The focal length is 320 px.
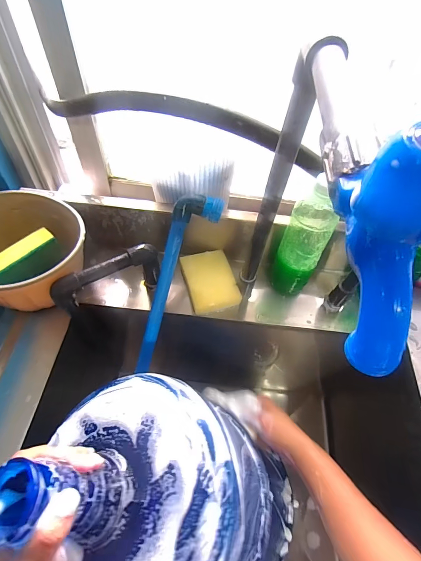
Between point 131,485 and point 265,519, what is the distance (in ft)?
0.60

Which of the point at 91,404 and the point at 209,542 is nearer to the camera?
the point at 209,542

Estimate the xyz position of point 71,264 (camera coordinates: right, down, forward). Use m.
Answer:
(-0.193, -0.023, 0.440)

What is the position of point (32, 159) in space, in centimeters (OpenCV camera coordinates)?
(-29.4, -20.0, 52.0)

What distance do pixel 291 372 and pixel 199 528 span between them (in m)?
0.60

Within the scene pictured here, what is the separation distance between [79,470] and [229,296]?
0.29m

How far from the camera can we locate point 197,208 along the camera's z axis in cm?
44.1

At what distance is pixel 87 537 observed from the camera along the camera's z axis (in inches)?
10.79

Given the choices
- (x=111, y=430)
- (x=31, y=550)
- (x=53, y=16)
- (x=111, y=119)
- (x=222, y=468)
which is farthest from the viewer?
(x=111, y=119)

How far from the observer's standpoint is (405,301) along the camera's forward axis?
111mm

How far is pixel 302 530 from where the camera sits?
626 millimetres

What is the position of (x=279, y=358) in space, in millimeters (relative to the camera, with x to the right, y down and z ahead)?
(186, 208, 844)

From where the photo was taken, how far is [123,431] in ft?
1.08

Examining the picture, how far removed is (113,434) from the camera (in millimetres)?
332

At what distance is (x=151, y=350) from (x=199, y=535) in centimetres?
26.3

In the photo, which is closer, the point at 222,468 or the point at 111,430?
the point at 222,468

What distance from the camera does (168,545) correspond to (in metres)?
0.26

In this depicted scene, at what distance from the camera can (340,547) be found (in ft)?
1.12

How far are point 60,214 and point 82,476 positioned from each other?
0.38m

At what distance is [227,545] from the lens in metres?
0.27

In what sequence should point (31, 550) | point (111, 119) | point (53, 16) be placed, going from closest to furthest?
point (31, 550) → point (53, 16) → point (111, 119)

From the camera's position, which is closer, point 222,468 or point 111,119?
point 222,468

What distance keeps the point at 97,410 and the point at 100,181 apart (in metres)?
0.44
